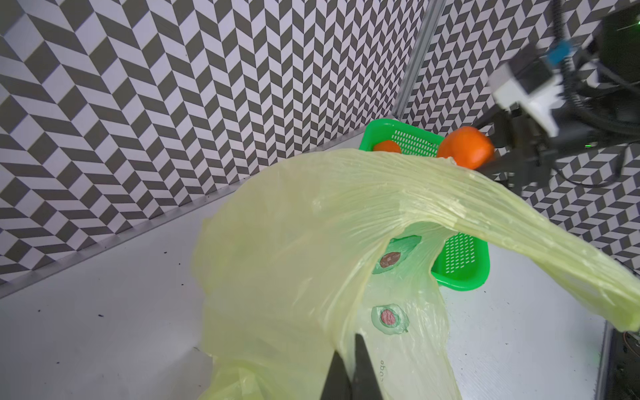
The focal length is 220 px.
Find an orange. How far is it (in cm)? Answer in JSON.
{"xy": [465, 145], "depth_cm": 30.0}
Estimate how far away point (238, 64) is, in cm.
34.7
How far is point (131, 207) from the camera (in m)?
0.378
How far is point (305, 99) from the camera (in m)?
0.476
